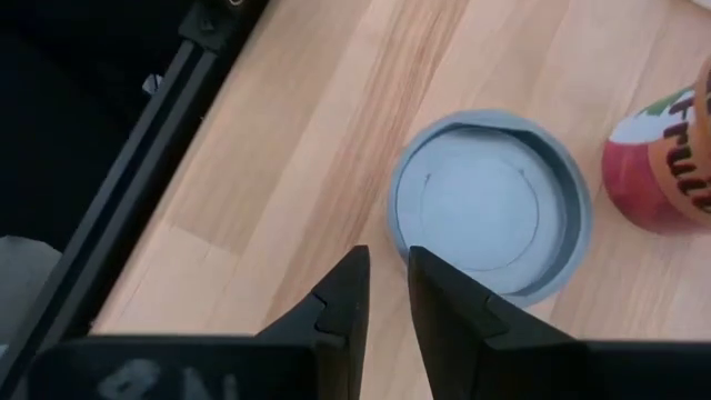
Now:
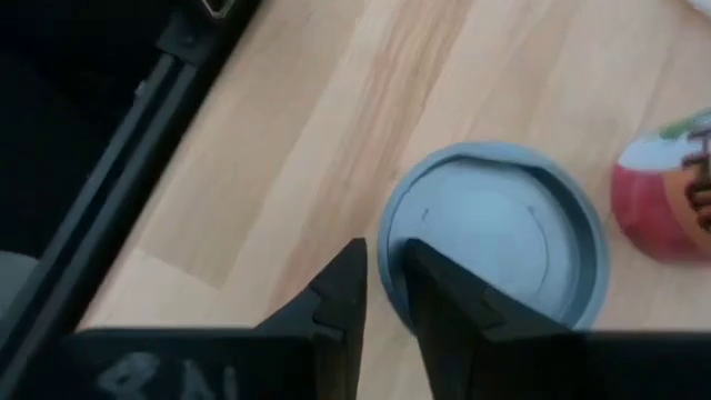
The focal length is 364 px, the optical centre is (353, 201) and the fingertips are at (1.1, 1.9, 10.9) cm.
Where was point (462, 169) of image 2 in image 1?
[461, 136]
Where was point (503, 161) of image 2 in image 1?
[501, 128]
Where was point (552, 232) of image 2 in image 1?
[542, 191]
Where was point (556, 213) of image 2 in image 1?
[545, 175]
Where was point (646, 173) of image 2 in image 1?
[633, 147]
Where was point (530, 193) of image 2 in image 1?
[522, 158]
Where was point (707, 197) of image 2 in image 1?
[686, 165]
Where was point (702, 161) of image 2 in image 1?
[681, 132]
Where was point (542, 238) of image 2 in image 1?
[533, 196]
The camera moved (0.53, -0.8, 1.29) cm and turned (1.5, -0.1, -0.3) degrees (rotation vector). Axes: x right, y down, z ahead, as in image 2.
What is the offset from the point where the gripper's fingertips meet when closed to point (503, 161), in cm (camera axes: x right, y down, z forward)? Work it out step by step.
Match in image 1: (501, 128)
Lens distortion: small
With the camera's turn undone = (501, 128) rotated by (-1.5, 0.1, 0.3) degrees = (501, 139)
Parallax in y = 139 − 161 = -22 px
Pixels from centre = 139 − 201 = -62 px
Depth = (focal length × move down − pixels from centre × move ahead) / parallax = (364 × (-0.8) − (-62) × 1.29) / (-22) = (-291.2 − (-79.98)) / (-22) = -211.22 / (-22) = 9.6 cm
Right of the camera = (x − centre x) × depth / focal length = (503 − 353) × 9.6 / 364 = 4.0 cm
Down from the camera = (y − centre y) × depth / focal length = (161 − 201) × 9.6 / 364 = -1.1 cm
Offset = (right, down, depth) − fingertips = (4.0, -1.1, 9.6) − (1.1, 1.9, 10.9) = (2.9, -3.0, -1.3) cm
Between the fingers? no
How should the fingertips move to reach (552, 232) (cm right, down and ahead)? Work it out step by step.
Match in image 1: (542, 191)
Lens distortion: small
With the camera's turn undone = (542, 191) rotated by (-1.5, 0.1, 0.3) degrees = (543, 202)
Parallax in y = 202 − 232 = -30 px
Pixels from centre = 202 − 201 = 1 px
Depth = (focal length × move down − pixels from centre × move ahead) / parallax = (364 × (-0.8) − 1 × 1.29) / (-30) = (-291.2 − 1.29) / (-30) = -292.49 / (-30) = 9.7 cm
Right of the camera = (x − centre x) × depth / focal length = (552 − 353) × 9.7 / 364 = 5.3 cm
Down from the camera = (y − centre y) × depth / focal length = (232 − 201) × 9.7 / 364 = 0.8 cm
Offset = (right, down, depth) − fingertips = (5.3, 0.8, 9.7) − (1.1, 1.9, 10.9) = (4.2, -1.1, -1.2) cm
Between the fingers? maybe
